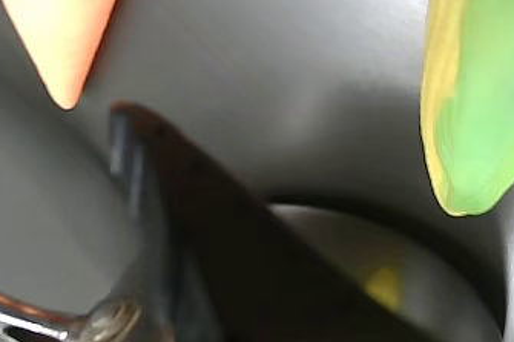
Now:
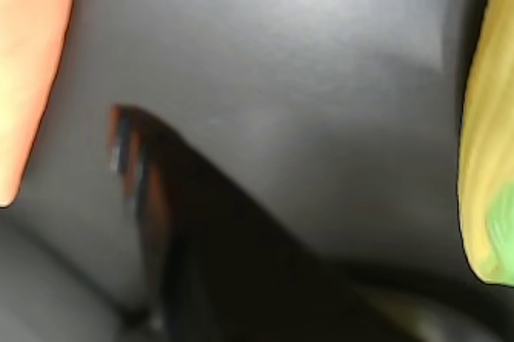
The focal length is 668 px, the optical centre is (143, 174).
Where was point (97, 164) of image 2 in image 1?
[146, 83]
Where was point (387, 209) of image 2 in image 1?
[376, 147]
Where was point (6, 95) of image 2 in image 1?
[75, 2]
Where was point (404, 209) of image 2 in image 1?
[391, 149]
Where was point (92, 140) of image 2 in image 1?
[144, 61]
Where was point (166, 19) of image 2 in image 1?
out of view
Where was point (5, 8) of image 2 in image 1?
out of view
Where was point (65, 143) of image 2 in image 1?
[123, 62]
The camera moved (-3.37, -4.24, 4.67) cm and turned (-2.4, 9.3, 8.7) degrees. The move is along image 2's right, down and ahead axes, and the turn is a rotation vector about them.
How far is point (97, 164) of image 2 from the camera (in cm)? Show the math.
Match in image 1: (146, 83)
Lens distortion: small
Without the rotation = (146, 83) rotated by (2.4, -9.3, -8.7) degrees = (20, 62)
Disparity in y = 62 - 164 = -102 px
Pixels from centre = 62 - 174 = -112 px
Depth = (focal length * move down - pixels from centre * move ahead) / disparity = (668 * (-4.24) - (-112) * 4.67) / (-102) = (-2832.32 - (-523.04)) / (-102) = -2309.28 / (-102) = 22.6 cm
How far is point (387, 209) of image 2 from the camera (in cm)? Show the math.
Match in image 1: (376, 147)
Lens distortion: too large to triangulate
Depth: about 20.5 cm
